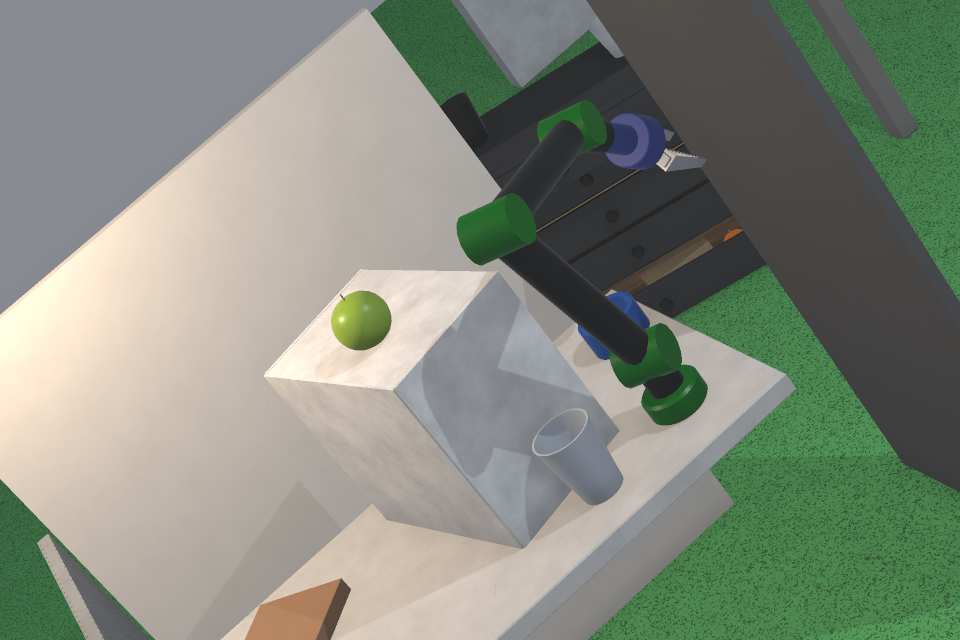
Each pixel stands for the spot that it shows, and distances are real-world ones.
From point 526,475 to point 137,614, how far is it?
846 mm

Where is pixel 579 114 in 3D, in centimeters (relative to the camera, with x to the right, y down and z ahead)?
(13.4, -27.7, 263.0)

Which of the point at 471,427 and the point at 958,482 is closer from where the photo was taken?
the point at 471,427

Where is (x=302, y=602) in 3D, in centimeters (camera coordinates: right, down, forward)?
(-24.9, 39.7, 274.1)

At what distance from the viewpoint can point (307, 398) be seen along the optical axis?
2662mm

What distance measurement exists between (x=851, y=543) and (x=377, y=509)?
819 millimetres

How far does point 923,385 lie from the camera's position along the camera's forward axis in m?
2.872

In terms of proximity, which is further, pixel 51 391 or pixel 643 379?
pixel 51 391

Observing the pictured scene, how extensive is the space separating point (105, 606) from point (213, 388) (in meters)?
0.492

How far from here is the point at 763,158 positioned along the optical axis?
2723 millimetres

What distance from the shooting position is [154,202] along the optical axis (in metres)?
2.944

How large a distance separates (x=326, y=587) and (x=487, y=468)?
36.3cm

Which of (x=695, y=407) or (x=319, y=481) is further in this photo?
(x=319, y=481)

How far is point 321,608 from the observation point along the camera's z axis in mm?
2696

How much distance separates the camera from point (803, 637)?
3.070 metres

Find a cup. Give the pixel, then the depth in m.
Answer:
(578, 456), 2.479 m

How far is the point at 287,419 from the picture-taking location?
310.3cm

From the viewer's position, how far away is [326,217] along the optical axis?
3.051m
